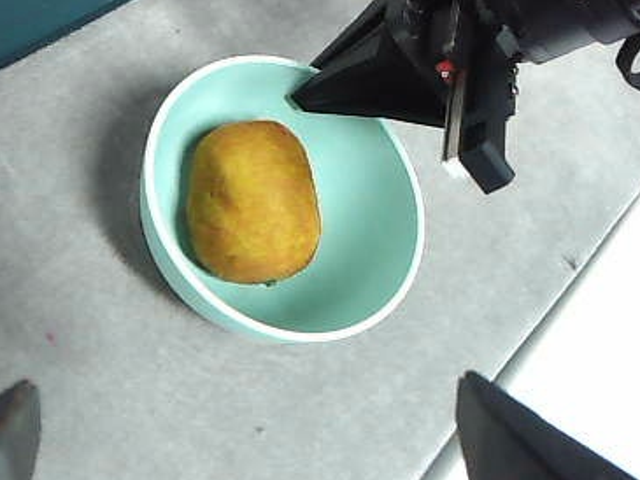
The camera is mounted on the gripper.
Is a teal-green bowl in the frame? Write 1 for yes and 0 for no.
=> 1
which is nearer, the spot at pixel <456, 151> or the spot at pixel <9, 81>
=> The spot at pixel <456, 151>.
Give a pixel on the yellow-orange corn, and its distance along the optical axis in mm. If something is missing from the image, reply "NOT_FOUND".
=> NOT_FOUND
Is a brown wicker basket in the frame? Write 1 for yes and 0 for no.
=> 0
